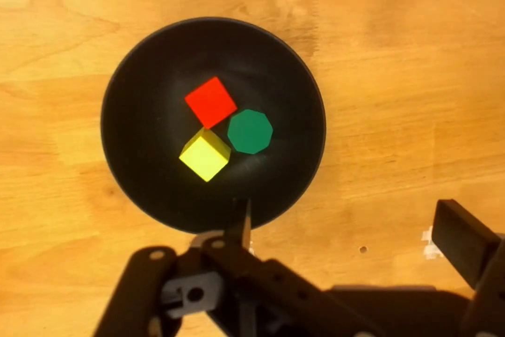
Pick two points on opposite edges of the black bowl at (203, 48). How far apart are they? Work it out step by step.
Real size ≈ 16.6 cm
Opposite edges: (101, 134), (324, 113)
Size in pixels = √((324 − 101)² + (134 − 113)²) = 224 px
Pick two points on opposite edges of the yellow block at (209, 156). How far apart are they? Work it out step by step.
Real size ≈ 3.5 cm
Opposite edges: (190, 140), (222, 168)
Size in pixels = √((222 − 190)² + (168 − 140)²) = 43 px
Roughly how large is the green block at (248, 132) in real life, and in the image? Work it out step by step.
Real size ≈ 3.8 cm
Opposite edges: (231, 142), (268, 121)
Size in pixels = √((268 − 231)² + (142 − 121)²) = 43 px
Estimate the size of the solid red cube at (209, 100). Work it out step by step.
Real size ≈ 3.3 cm
Opposite edges: (200, 86), (222, 120)
Size in pixels = √((222 − 200)² + (120 − 86)²) = 40 px
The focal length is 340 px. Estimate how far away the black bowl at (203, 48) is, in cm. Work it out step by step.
Distance = focal length × real size ÷ size in pixels = 340 × 16.6 ÷ 224 = 25.2 cm
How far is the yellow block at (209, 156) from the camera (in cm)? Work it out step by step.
Distance = focal length × real size ÷ size in pixels = 340 × 3.5 ÷ 43 = 27.7 cm
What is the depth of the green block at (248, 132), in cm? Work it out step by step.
Distance = focal length × real size ÷ size in pixels = 340 × 3.8 ÷ 43 = 30.0 cm
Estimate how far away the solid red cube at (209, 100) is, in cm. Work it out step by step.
Distance = focal length × real size ÷ size in pixels = 340 × 3.3 ÷ 40 = 28.1 cm
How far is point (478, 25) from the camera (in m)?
0.336
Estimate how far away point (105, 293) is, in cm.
37.4
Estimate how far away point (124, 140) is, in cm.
27.3
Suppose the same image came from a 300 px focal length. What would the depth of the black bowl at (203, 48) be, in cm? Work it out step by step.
Distance = focal length × real size ÷ size in pixels = 300 × 16.6 ÷ 224 = 22.2 cm
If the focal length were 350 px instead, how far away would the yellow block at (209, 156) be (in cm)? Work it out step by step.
Distance = focal length × real size ÷ size in pixels = 350 × 3.5 ÷ 43 = 28.5 cm
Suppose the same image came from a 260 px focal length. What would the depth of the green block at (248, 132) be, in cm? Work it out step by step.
Distance = focal length × real size ÷ size in pixels = 260 × 3.8 ÷ 43 = 23.0 cm
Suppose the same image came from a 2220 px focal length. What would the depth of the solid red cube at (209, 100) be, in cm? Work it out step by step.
Distance = focal length × real size ÷ size in pixels = 2220 × 3.3 ÷ 40 = 183.2 cm
